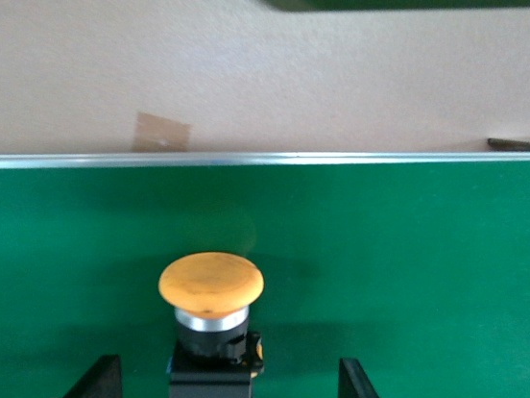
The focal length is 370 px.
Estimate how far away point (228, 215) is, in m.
0.147
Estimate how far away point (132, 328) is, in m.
0.159
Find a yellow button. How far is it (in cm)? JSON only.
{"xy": [211, 284], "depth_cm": 13.8}
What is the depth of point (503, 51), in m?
0.202
